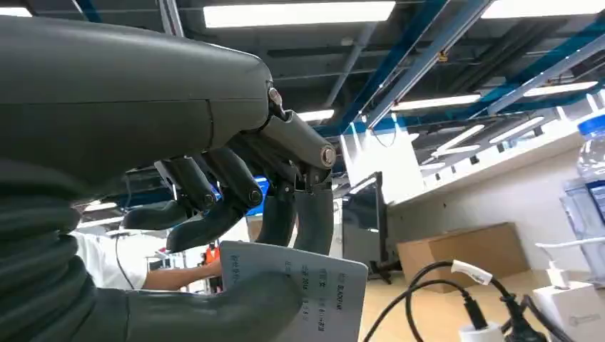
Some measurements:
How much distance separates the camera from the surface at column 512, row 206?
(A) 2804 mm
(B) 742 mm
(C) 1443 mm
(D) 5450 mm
B
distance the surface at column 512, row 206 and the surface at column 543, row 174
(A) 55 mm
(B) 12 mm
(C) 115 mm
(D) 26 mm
C
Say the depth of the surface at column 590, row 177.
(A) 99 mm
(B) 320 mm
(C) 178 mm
B
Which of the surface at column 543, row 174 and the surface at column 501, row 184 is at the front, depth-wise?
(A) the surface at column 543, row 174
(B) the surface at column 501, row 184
A
